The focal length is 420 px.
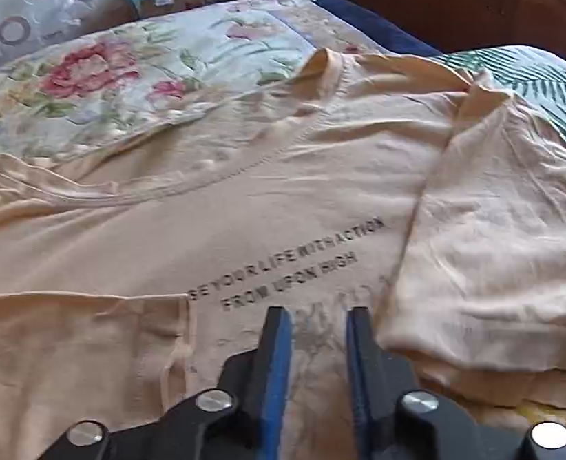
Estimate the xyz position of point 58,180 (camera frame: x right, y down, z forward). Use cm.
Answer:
(-13.6, -2.9, 23.0)

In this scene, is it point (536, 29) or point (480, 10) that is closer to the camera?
point (536, 29)

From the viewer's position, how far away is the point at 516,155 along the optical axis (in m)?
0.23

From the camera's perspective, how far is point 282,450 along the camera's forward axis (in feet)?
0.44

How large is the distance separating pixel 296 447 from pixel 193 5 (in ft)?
5.82

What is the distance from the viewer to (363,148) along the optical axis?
23.6cm

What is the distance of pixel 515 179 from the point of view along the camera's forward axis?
214mm

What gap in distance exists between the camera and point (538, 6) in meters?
1.02

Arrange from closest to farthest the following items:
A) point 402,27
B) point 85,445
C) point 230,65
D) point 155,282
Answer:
point 85,445 → point 155,282 → point 230,65 → point 402,27

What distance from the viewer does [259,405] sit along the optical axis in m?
0.08

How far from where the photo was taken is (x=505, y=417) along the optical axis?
13.4 cm

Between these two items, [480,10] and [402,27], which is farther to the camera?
[402,27]

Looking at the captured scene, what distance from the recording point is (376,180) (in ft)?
0.72

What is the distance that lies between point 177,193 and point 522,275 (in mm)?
178

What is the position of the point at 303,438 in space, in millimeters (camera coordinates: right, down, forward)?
(6, 74, 137)

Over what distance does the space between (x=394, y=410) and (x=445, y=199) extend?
15.5cm

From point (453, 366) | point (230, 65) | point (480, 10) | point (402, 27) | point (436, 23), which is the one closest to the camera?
point (453, 366)

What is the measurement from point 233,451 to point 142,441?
1.9 cm

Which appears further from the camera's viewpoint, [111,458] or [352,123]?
[352,123]

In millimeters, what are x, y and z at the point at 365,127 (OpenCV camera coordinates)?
(49, -62, 247)

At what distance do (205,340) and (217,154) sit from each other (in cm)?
11.6

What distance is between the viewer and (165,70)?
912 millimetres

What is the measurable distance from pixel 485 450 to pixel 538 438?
0.040 ft
